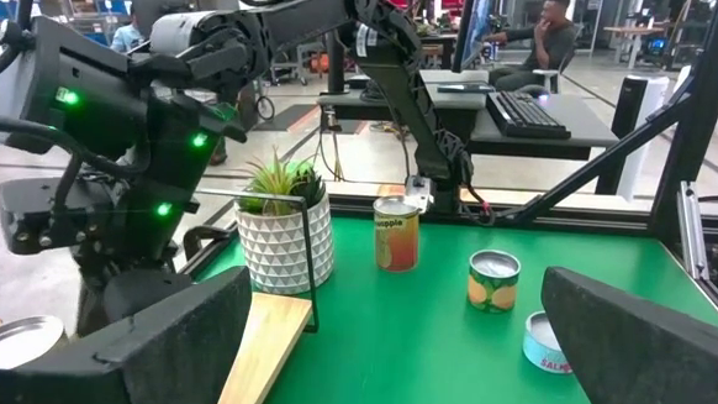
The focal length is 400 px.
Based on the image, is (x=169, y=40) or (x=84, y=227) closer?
(x=84, y=227)

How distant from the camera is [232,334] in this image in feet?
0.310

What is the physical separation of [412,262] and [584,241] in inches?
12.01

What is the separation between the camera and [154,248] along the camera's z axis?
1.002 ft

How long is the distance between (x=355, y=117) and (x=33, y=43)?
3.215ft

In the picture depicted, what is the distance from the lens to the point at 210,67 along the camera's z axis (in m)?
0.283

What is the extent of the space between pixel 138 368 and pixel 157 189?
0.843 ft

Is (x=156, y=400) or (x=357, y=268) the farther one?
(x=357, y=268)

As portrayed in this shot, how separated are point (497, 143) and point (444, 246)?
489mm

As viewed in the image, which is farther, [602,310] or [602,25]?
[602,25]

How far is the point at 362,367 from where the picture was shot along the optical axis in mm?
442

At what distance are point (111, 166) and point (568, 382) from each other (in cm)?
46.2

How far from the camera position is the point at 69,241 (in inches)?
10.32

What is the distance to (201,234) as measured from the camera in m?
0.695

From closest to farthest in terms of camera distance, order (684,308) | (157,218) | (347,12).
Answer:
(157,218) < (347,12) < (684,308)

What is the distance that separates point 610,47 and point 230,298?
6184mm

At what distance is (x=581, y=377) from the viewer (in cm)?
9.0

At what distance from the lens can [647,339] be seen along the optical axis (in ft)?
0.235

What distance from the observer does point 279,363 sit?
0.396 metres

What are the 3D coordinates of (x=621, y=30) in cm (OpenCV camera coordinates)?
(317.3, -207.3, 482.3)

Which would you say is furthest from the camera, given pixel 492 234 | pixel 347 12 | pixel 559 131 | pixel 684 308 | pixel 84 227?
pixel 559 131

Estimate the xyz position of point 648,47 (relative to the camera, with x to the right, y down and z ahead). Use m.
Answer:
(3.506, -1.867, 4.820)

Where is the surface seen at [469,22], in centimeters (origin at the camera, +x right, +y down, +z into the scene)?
(26.5, -42.8, 96.5)
